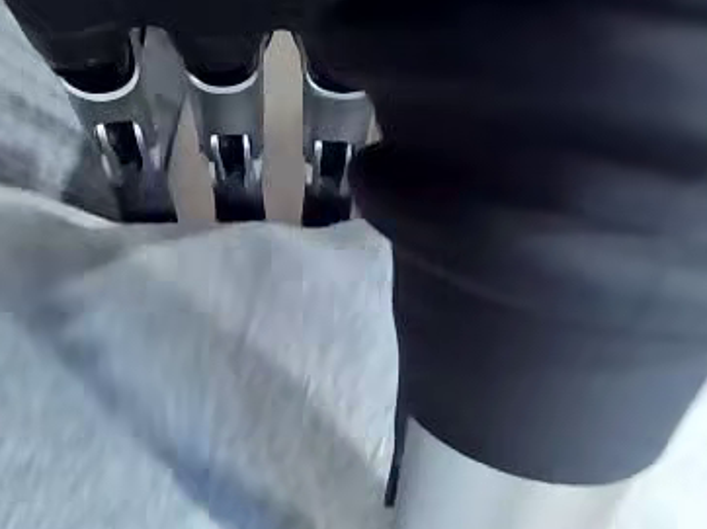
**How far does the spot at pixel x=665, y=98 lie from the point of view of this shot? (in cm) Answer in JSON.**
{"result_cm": 6.2}

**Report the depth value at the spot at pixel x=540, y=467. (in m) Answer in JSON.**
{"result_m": 0.087}

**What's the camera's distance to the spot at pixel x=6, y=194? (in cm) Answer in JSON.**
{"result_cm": 17.6}

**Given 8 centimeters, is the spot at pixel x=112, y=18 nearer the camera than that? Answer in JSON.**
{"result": false}

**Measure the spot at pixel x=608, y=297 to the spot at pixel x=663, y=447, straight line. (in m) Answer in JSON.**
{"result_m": 0.035}

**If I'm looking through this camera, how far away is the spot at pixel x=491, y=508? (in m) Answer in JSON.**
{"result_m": 0.092}

